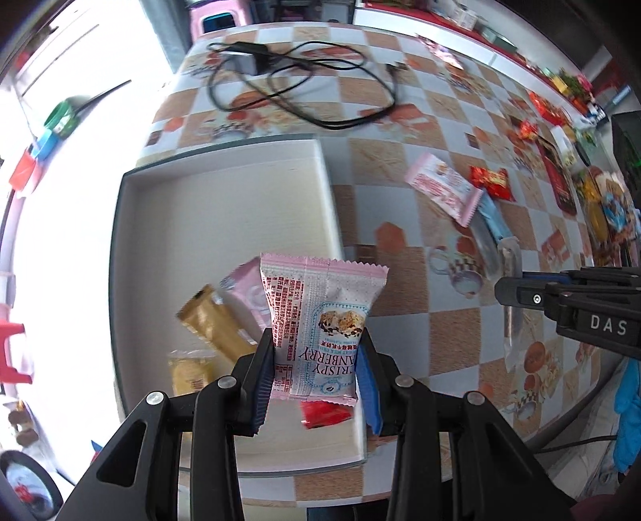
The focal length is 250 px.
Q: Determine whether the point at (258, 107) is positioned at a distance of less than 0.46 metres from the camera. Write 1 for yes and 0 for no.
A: 1
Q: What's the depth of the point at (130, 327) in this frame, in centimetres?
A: The point at (130, 327) sits about 18.3 centimetres away.
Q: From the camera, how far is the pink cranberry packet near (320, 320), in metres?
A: The depth is 0.103 metres.
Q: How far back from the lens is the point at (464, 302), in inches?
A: Around 8.5 inches.
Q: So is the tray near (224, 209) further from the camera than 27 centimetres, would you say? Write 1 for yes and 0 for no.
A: 0
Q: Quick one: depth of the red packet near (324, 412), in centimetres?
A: It's 17.2 centimetres away.
